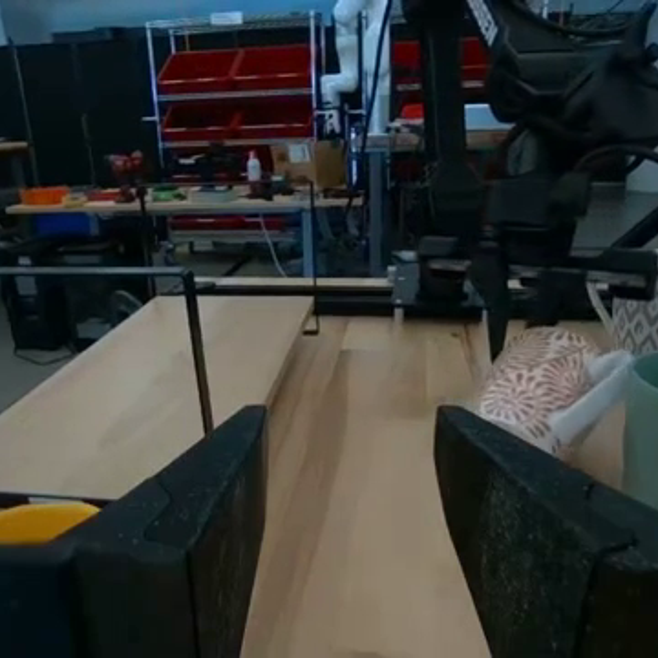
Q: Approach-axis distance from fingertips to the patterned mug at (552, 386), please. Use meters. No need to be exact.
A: 0.25 meters
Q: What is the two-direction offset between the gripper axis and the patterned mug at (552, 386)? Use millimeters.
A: Right 145 millimeters, down 104 millimeters
